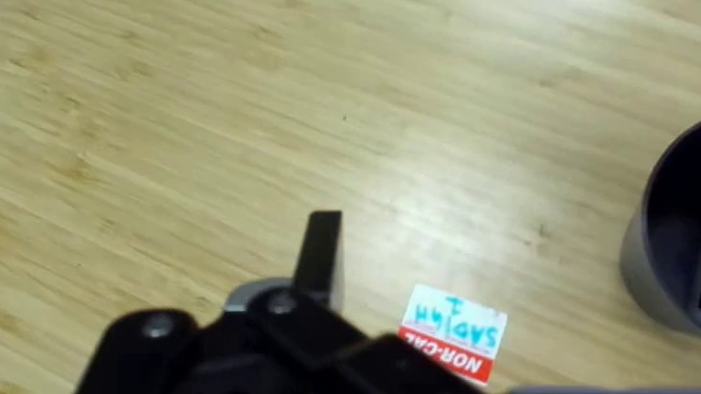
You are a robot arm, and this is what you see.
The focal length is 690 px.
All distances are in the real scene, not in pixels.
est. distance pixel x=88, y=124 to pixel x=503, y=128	0.246 m
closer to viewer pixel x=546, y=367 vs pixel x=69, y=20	pixel x=546, y=367
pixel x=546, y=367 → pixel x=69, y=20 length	0.351 m
